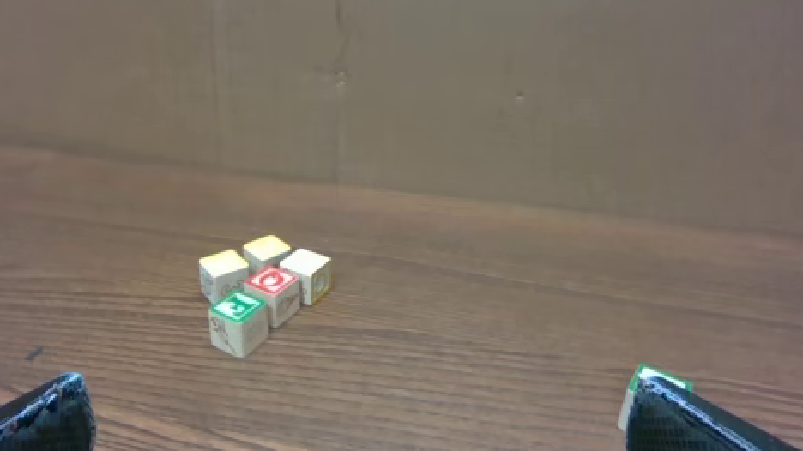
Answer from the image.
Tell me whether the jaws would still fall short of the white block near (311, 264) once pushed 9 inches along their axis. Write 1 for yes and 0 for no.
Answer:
1
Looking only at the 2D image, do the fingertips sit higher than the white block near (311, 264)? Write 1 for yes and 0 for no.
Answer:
0.
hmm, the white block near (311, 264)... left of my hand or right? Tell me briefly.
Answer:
Left for the white block near (311, 264).
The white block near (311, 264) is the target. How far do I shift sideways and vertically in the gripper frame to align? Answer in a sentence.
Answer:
Move the gripper 1.5 inches to the left and 6.0 inches down.
